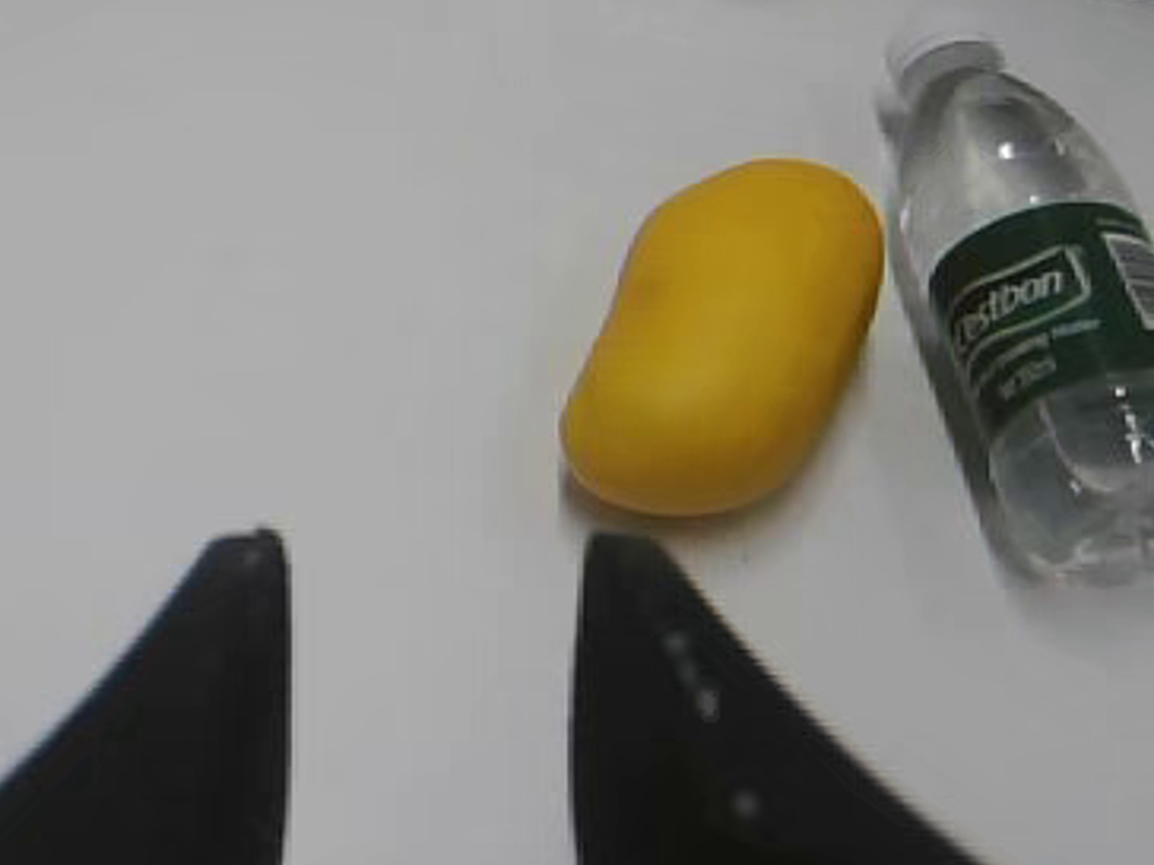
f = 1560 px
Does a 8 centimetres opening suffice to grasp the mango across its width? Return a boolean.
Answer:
True
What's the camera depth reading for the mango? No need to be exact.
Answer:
Roughly 38 centimetres.
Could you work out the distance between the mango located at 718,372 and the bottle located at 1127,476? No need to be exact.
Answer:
roughly 10 centimetres
